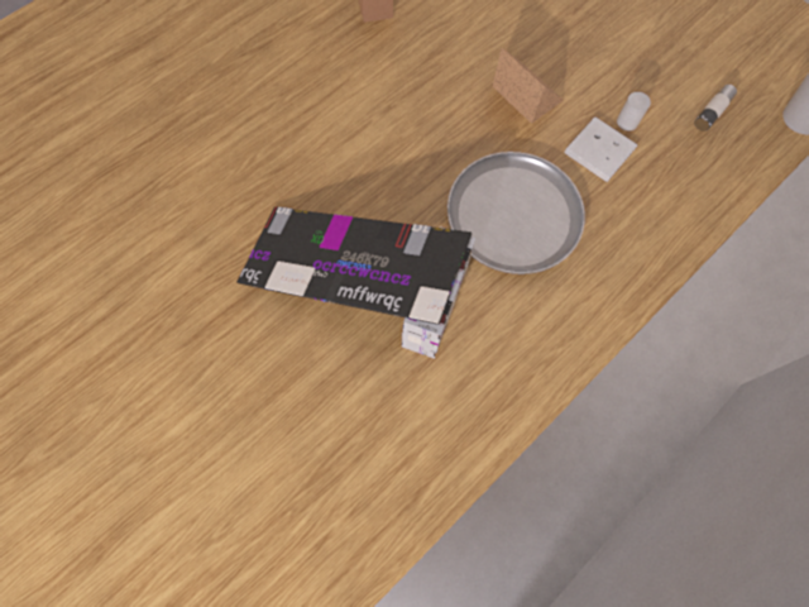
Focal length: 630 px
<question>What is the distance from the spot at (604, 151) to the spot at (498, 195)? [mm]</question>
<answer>around 150 millimeters</answer>
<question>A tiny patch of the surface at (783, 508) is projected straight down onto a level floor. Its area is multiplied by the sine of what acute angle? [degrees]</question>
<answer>around 0 deg</answer>
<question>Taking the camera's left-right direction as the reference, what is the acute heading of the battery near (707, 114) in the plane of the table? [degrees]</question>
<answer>around 50 deg</answer>
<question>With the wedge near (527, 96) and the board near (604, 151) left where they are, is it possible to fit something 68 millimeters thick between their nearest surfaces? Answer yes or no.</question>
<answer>no</answer>
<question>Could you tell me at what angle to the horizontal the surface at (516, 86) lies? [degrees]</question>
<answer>around 90 deg</answer>
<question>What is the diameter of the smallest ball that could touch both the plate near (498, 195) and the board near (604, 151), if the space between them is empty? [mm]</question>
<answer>around 35 millimeters</answer>
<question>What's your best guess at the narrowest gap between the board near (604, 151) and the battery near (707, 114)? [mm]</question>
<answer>around 88 millimeters</answer>
